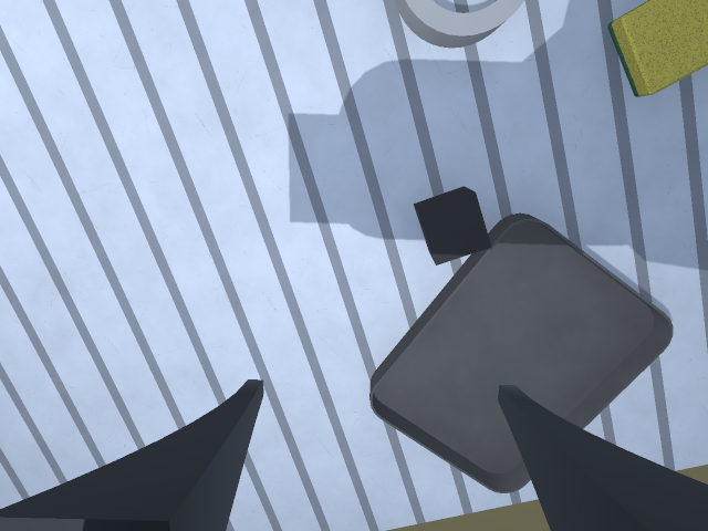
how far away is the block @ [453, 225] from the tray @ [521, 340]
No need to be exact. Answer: I get 6 inches.
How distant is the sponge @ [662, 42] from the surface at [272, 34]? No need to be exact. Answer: I get 13 inches.
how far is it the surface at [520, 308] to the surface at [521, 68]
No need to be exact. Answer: Close to 9 inches.
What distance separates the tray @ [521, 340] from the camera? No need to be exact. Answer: 18 inches from the camera.
